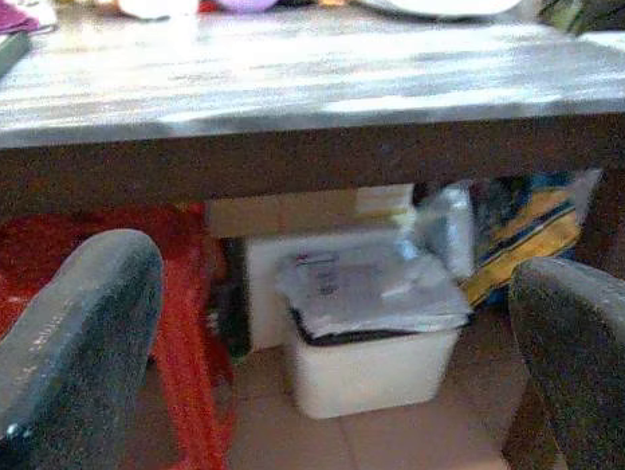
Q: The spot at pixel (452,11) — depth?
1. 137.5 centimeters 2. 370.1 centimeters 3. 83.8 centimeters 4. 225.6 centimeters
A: 3.
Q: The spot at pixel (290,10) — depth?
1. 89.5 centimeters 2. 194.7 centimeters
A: 1.
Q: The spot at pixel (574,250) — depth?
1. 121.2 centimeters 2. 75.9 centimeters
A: 2.
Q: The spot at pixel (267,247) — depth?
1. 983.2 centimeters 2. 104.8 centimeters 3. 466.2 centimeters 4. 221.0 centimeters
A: 2.
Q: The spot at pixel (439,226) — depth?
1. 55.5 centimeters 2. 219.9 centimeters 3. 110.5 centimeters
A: 3.
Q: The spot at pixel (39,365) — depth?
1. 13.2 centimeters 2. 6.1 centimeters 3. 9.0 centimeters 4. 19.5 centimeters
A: 2.
